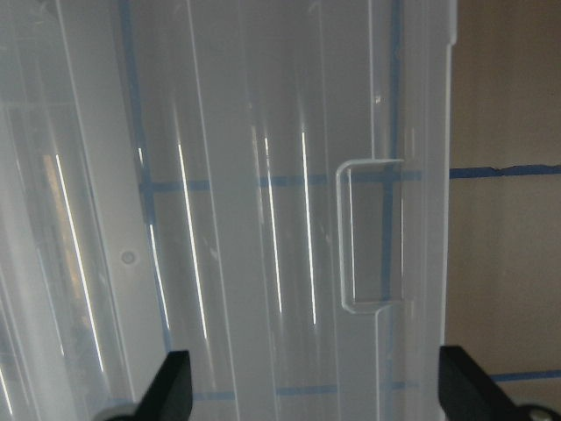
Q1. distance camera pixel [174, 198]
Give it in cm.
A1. 40.1 cm

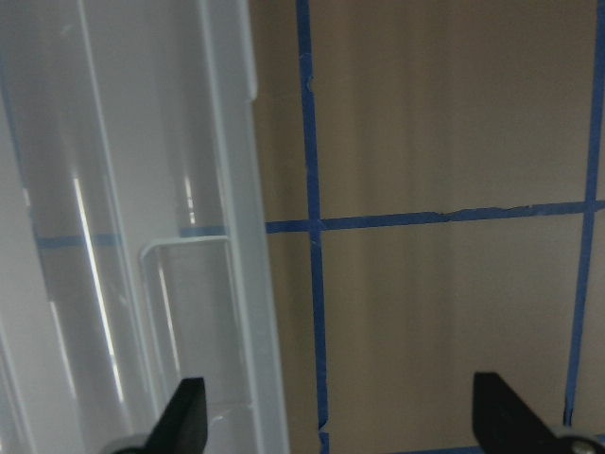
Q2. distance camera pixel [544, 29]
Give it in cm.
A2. 33.9 cm

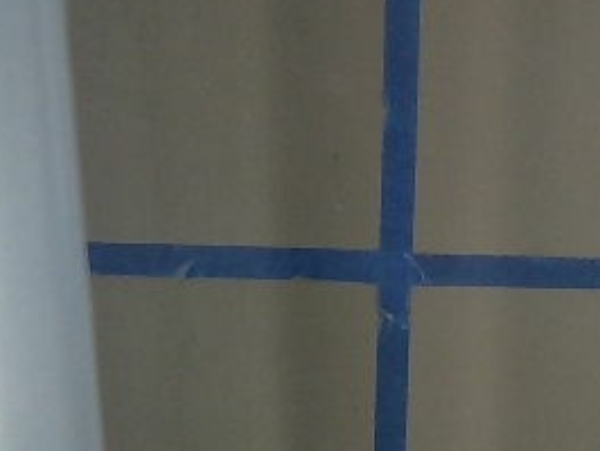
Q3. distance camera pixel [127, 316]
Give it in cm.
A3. 32.2 cm

